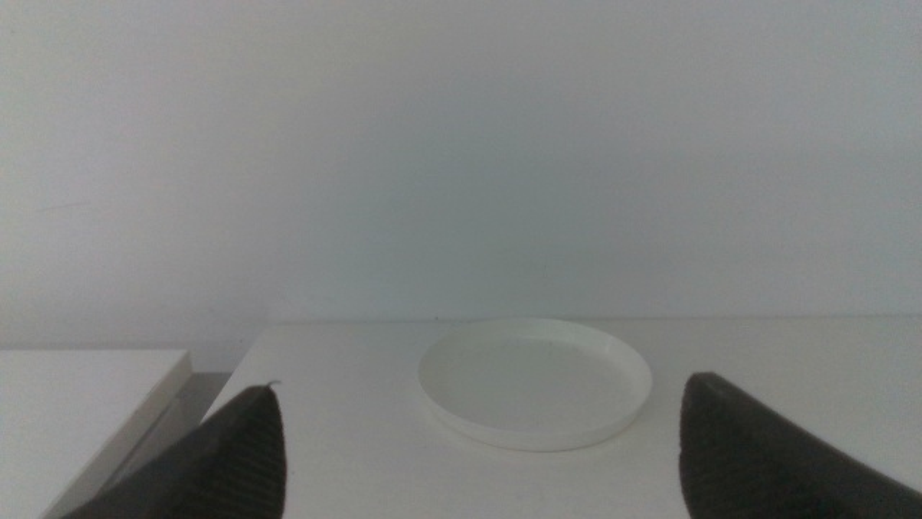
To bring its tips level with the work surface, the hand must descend 21.0 centimetres.
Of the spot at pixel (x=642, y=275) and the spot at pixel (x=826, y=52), the spot at pixel (x=642, y=275) is lower.
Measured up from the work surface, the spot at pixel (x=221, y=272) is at 5.2 centimetres.
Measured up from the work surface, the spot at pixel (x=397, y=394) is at 0.0 centimetres.
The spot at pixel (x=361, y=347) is 0.0 centimetres above the work surface.
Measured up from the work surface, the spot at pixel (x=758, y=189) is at 12.9 centimetres.
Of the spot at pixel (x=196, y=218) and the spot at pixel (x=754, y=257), the spot at pixel (x=196, y=218) is higher.
